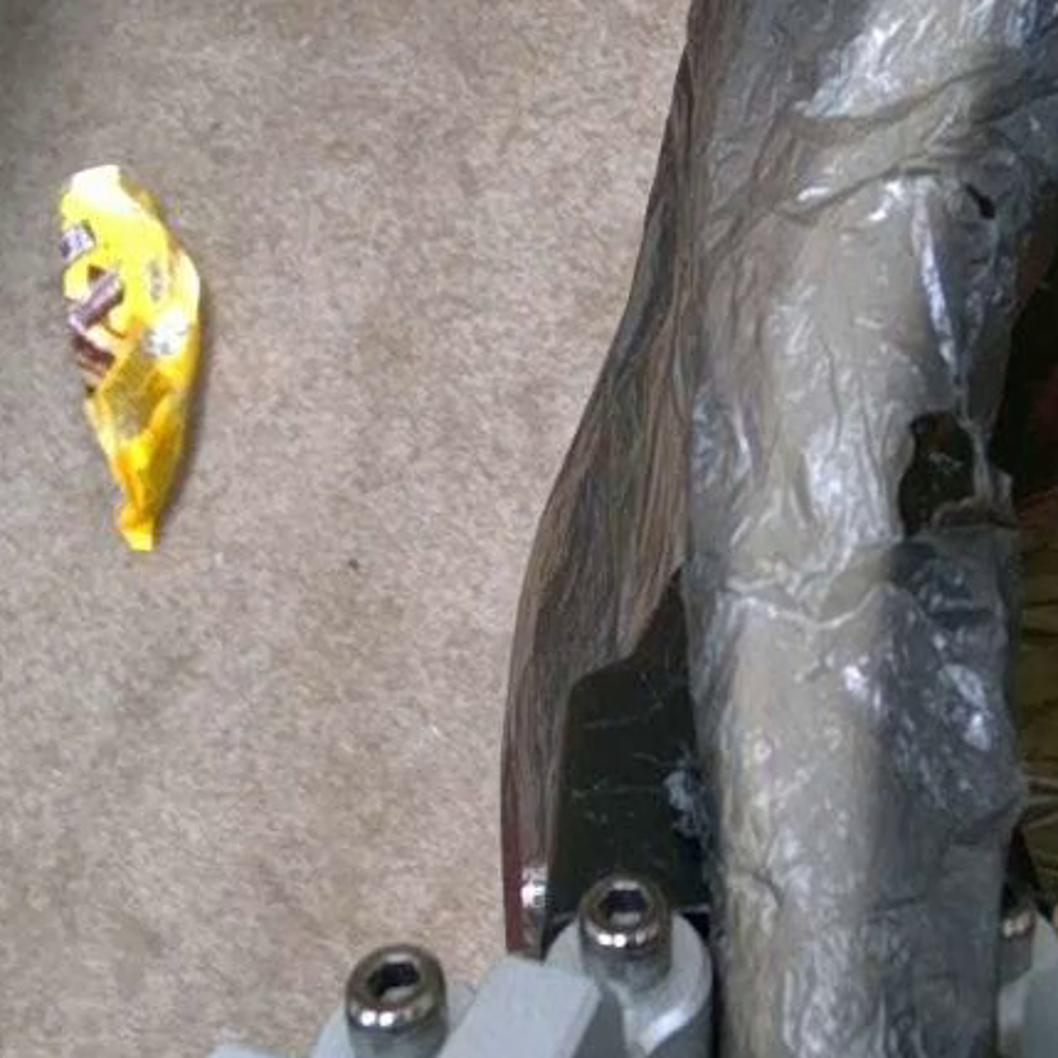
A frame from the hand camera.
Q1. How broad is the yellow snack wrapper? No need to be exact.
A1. ~70 mm

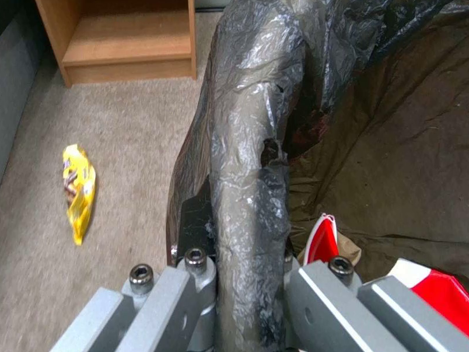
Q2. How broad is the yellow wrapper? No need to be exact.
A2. ~67 mm

